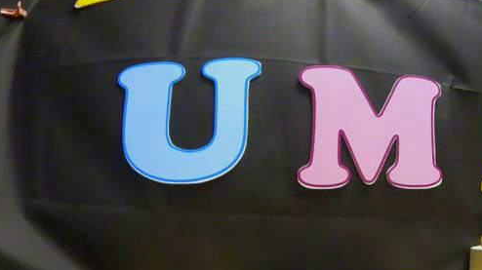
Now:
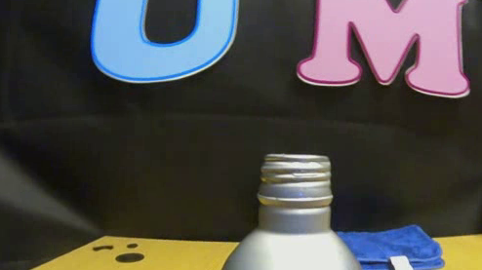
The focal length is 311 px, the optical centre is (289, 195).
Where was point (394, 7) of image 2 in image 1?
[377, 111]
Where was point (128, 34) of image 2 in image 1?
[156, 137]
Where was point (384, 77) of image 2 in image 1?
[369, 178]
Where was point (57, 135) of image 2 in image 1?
[89, 217]
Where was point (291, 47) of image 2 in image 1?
[292, 151]
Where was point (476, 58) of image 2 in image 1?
[449, 147]
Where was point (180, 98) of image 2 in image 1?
[201, 199]
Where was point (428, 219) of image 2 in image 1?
out of view
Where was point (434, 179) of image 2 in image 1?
[414, 257]
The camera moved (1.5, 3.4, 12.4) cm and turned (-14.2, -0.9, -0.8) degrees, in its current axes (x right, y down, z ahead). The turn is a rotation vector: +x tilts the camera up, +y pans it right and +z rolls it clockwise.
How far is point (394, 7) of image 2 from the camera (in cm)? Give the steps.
Same point in image 1: (377, 111)
Lens distortion: too large to triangulate
Depth ≈ 46.9 cm
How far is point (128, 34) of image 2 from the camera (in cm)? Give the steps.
Same point in image 1: (156, 137)
Lens distortion: too large to triangulate
Depth ≈ 43.5 cm
